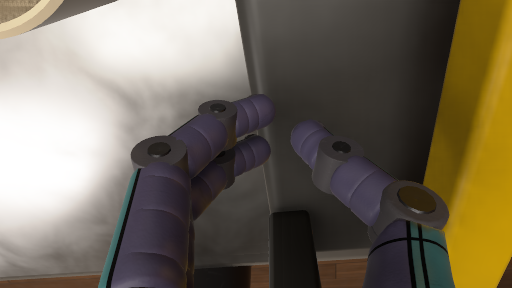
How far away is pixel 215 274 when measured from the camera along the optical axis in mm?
512

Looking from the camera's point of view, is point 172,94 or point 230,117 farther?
point 172,94

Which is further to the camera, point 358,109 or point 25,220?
point 25,220

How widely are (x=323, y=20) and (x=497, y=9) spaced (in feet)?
0.157

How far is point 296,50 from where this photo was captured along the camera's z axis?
102 millimetres

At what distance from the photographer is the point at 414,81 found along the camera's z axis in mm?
107

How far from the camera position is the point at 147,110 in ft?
0.602

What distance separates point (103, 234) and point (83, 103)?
123 millimetres

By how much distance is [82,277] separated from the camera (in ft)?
5.663

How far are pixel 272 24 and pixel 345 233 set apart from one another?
109mm

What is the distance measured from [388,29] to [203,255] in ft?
0.756

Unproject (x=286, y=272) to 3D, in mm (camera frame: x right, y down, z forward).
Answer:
(12, 50, 114)

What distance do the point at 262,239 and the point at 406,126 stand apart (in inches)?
6.47

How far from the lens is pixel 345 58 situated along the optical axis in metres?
0.103

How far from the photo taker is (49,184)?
0.220 metres

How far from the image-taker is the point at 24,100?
0.183 metres

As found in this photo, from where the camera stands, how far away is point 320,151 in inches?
3.07

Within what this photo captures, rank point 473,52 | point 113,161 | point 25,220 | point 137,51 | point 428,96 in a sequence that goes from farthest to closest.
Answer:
point 25,220 > point 113,161 > point 137,51 > point 428,96 > point 473,52

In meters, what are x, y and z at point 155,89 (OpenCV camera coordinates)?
(-0.061, -0.033, 0.176)

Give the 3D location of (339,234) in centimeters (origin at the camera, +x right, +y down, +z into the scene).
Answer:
(4.3, 4.7, 15.1)

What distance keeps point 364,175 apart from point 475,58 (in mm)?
37

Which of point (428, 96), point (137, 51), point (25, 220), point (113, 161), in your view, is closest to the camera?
point (428, 96)

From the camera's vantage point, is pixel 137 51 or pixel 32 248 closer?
pixel 137 51
